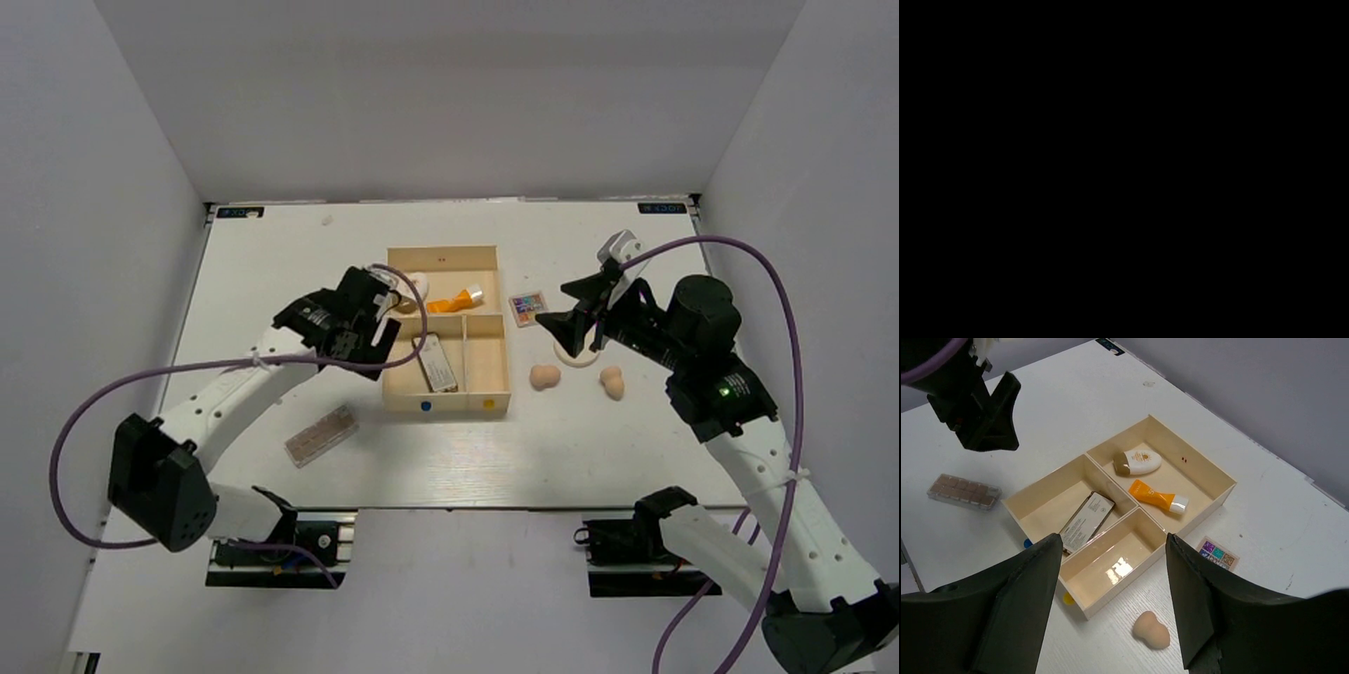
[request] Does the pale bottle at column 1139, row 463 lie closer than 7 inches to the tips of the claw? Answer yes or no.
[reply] no
